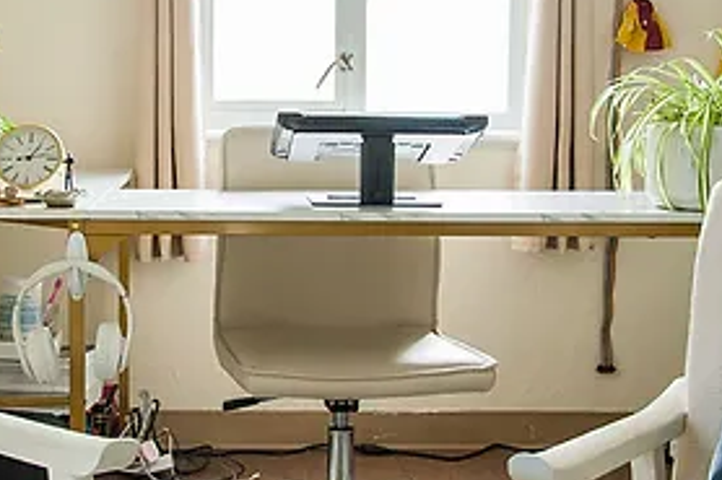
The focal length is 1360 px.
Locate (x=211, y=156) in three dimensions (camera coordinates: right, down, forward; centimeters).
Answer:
(-40, -22, 365)

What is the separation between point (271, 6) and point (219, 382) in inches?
40.8

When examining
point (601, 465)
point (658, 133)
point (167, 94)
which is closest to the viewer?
point (601, 465)

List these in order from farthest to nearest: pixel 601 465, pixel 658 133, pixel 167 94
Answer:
pixel 167 94 > pixel 658 133 > pixel 601 465

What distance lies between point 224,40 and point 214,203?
4.55 ft

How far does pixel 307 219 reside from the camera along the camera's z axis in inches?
88.9

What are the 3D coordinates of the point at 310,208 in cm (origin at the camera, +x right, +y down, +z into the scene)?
(-9, -5, 232)

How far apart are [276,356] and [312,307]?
29 centimetres

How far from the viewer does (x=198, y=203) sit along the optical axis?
2.42 metres

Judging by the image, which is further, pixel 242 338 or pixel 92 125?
pixel 92 125

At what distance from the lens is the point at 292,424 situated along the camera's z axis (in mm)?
3714

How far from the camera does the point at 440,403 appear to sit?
12.3 feet

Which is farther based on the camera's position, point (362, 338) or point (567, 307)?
point (567, 307)

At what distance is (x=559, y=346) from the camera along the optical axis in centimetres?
379

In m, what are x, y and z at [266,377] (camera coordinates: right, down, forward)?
(-0.17, 0.25, 2.48)

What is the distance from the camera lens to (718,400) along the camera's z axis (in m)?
1.92

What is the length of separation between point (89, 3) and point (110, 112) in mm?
294

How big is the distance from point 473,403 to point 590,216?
60.0 inches

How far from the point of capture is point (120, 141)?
3601 mm

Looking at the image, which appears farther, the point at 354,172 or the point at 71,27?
the point at 71,27

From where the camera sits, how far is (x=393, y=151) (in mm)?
2421

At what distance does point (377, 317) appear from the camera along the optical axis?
2.87m

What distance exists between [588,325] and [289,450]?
889mm
